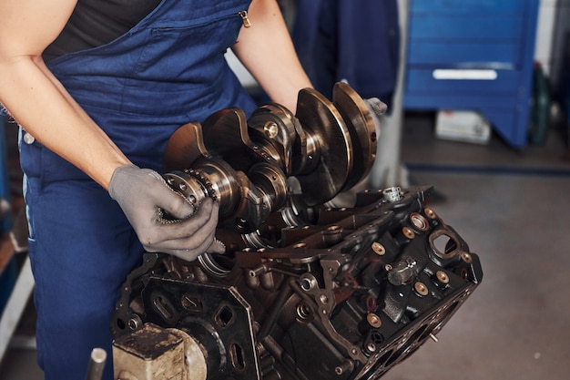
Camera-to-gray work glove located at (151, 221) range in m? 1.69 m.
Camera-to-machined metal flange located at (327, 145) range in m? 1.95 m.
Camera-to-rusty metal part located at (275, 154) range in m? 1.90 m.
Camera-to-surface at (45, 24) range in m? 1.76 m.
Camera-to-surface at (62, 202) range in m? 1.99 m.
